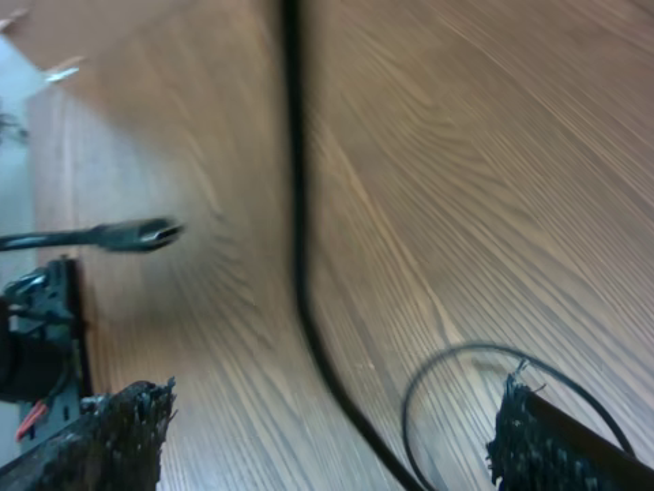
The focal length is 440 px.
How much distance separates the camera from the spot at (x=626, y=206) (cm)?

40.1 cm.

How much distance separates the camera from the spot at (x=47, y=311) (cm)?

51.7 cm.

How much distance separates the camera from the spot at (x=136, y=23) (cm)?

77.5 cm.

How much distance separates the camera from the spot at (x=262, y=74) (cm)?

62.9 cm.

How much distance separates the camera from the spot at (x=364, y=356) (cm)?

41.2 cm.

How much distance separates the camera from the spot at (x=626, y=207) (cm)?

40.0 cm.

